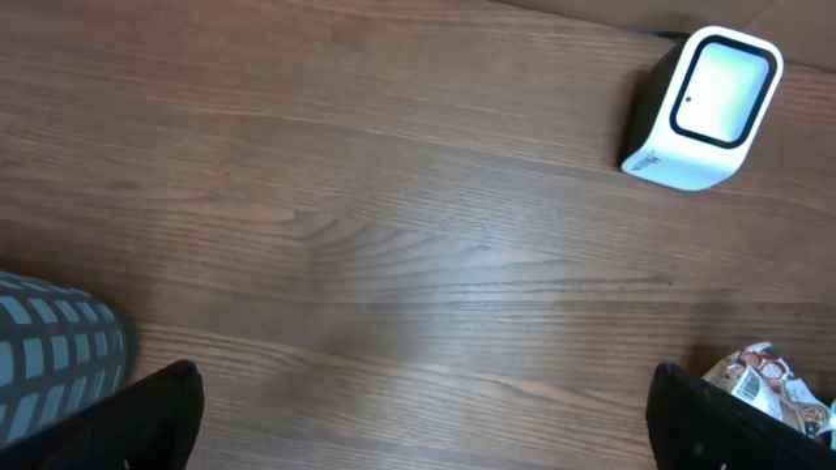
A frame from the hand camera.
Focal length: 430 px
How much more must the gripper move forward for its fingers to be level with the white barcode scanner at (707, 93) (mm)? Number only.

310

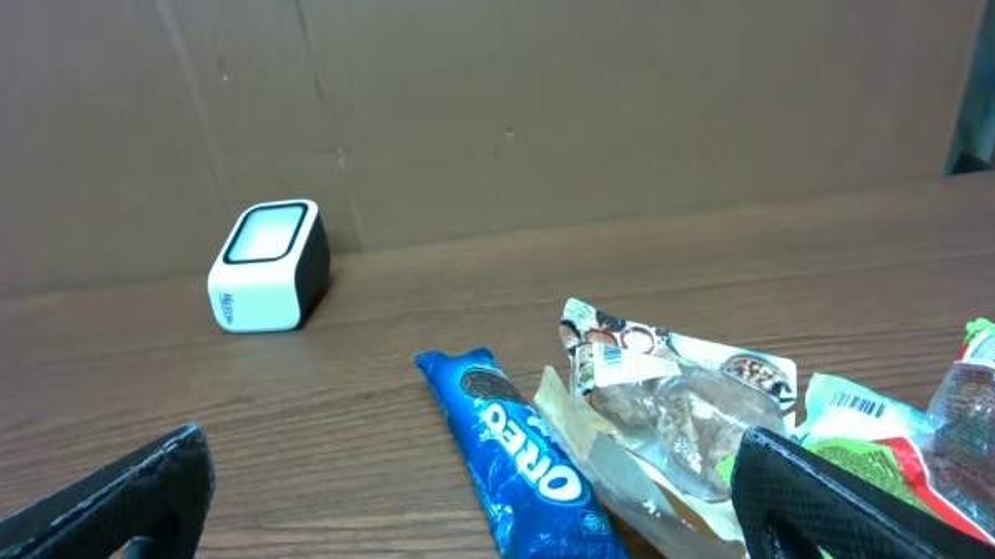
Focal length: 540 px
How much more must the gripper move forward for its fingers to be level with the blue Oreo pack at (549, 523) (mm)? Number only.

105

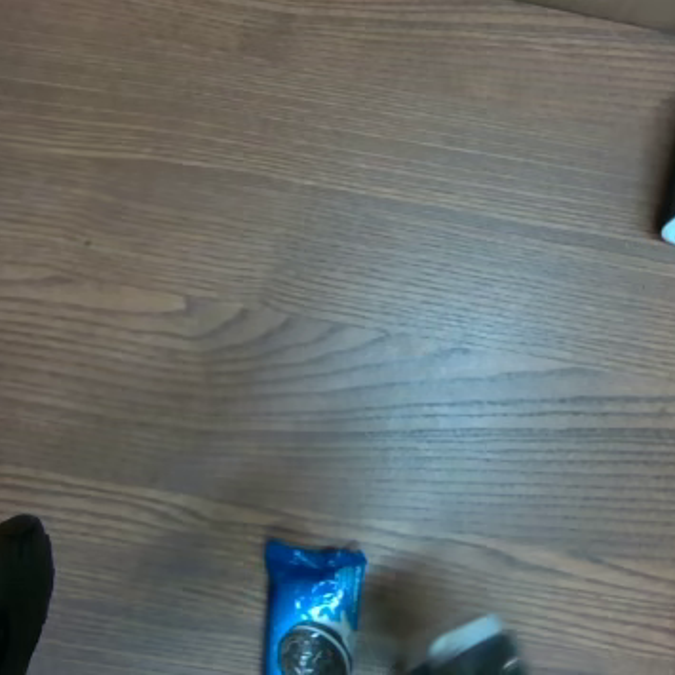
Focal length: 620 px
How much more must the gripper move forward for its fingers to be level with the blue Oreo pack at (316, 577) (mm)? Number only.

193

